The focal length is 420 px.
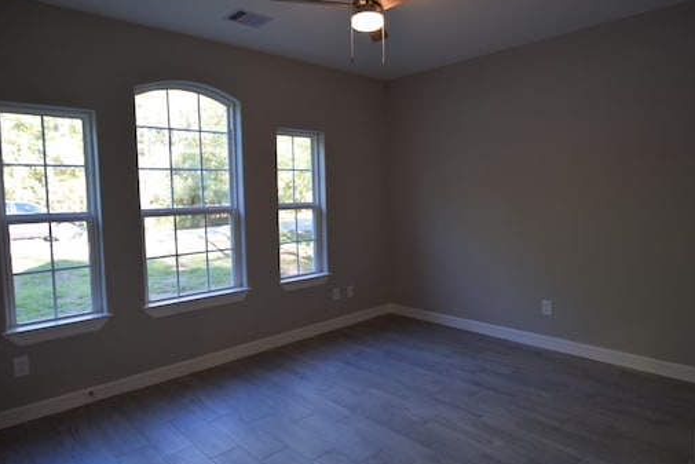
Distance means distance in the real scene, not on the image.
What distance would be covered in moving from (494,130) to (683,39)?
1.51 metres

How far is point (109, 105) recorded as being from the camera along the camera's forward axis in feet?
9.87

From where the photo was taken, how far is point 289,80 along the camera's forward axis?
4.03 metres

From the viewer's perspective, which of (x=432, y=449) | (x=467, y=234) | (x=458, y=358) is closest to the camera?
(x=432, y=449)

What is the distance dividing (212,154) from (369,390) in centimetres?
234

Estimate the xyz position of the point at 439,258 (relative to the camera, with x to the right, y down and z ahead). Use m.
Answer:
(1.01, 0.28, 4.62)

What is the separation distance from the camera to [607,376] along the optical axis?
327 centimetres

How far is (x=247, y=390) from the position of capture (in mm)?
3170

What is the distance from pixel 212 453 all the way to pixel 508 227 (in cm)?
311

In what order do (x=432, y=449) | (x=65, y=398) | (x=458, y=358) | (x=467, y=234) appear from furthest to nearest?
(x=467, y=234)
(x=458, y=358)
(x=65, y=398)
(x=432, y=449)

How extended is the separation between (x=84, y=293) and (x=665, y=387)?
13.9 ft

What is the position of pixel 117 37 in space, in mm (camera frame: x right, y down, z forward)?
(-1685, -1426, 3020)

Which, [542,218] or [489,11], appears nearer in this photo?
[489,11]

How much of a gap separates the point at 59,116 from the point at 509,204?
12.4 ft

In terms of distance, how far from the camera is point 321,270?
14.9ft

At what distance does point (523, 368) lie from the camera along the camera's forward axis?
3.46 meters

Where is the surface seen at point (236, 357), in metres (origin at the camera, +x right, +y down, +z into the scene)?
(-0.99, 1.11, 3.78)

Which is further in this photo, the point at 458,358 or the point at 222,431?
the point at 458,358

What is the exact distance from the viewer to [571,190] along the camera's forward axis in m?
3.62

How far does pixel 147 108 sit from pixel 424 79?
9.27ft

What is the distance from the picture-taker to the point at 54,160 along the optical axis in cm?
287

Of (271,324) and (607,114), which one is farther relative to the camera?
(271,324)

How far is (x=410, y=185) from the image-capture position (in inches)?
190
